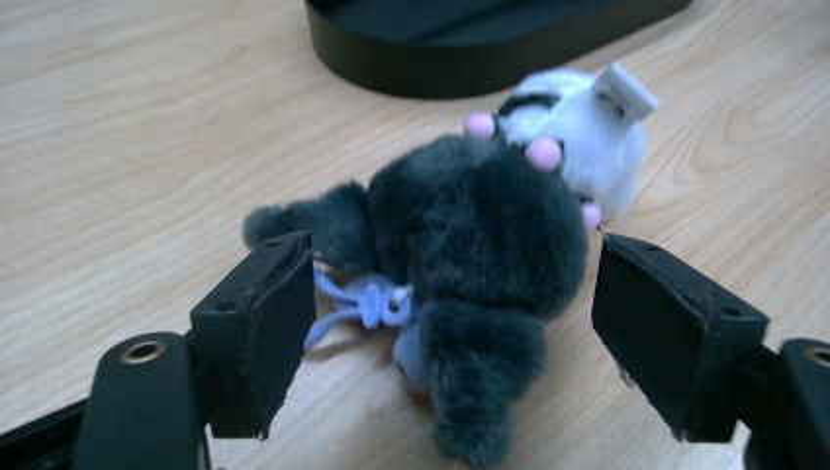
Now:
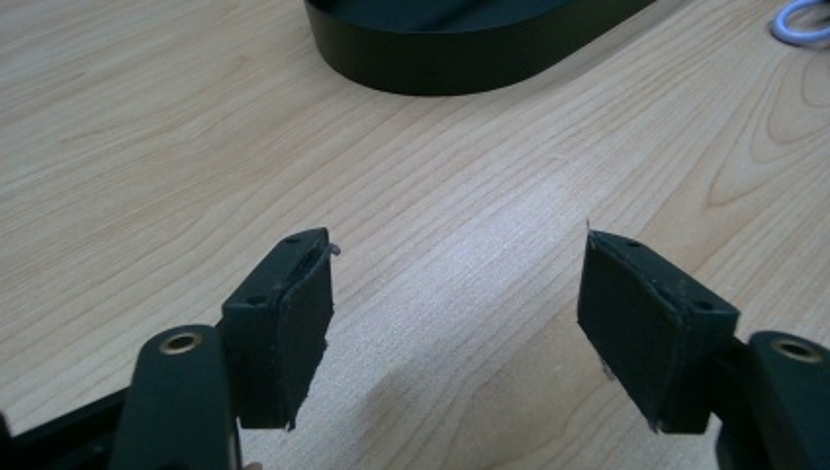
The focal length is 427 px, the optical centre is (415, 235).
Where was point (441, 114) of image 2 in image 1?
[415, 116]
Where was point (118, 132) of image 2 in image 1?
[120, 99]
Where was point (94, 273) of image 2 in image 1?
[85, 218]
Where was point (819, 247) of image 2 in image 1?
[713, 257]
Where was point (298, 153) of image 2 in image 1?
[283, 135]
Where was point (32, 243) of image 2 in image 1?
[29, 187]
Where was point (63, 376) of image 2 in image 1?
[47, 302]
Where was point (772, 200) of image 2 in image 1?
[684, 216]
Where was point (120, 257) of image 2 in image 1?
[110, 207]
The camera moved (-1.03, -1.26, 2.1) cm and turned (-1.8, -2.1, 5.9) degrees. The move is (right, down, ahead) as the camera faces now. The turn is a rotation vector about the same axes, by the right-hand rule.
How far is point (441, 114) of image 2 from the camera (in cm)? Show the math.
Match in image 1: (415, 116)
Lens distortion: small
With the camera's turn undone = (415, 116) rotated by (1.8, 2.1, -5.9) degrees = (418, 101)
Shift in x = 418 - 441 = -23 px
Pixels from centre = 418 - 415 = 3 px
Depth = (focal length * move right - pixels from centre * move ahead) / shift = (427 * (-1.03) - 3 * 2.1) / (-23) = (-439.81 - 6.3) / (-23) = -446.11 / (-23) = 19.4 cm
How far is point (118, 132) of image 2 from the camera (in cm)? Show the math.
Match in image 1: (120, 99)
Lens distortion: small
With the camera's turn undone = (120, 99) rotated by (1.8, 2.1, -5.9) degrees = (127, 118)
Shift in y = 118 - 132 = -14 px
Pixels from centre = 118 - 235 = -117 px
Depth = (focal length * move down - pixels from centre * move ahead) / shift = (427 * (-1.26) - (-117) * 2.1) / (-14) = (-538.02 - (-245.7)) / (-14) = -292.32 / (-14) = 20.9 cm
